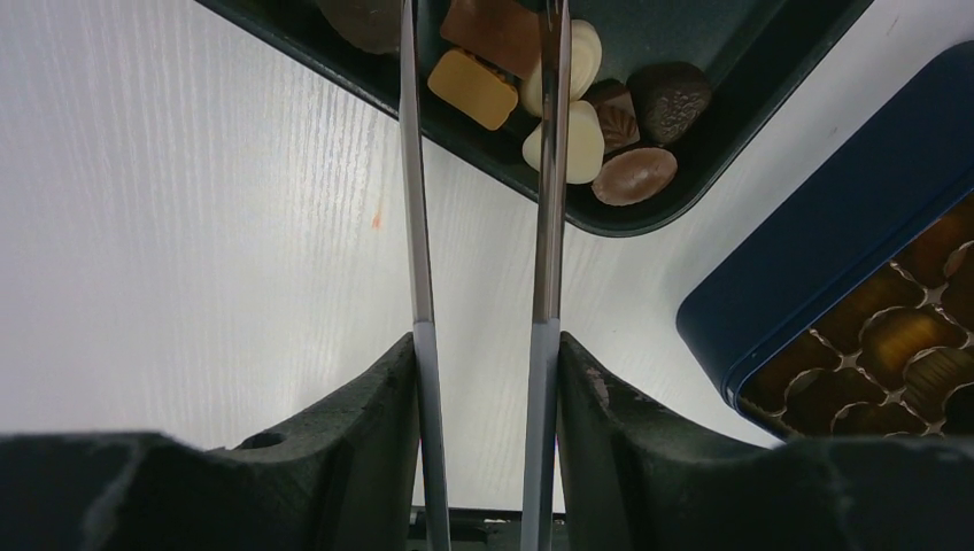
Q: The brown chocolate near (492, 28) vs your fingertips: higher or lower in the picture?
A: Higher.
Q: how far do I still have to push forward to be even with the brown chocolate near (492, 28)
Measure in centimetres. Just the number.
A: 9.6
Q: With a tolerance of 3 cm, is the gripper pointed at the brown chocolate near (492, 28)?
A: No.
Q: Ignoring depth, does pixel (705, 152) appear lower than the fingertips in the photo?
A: No.
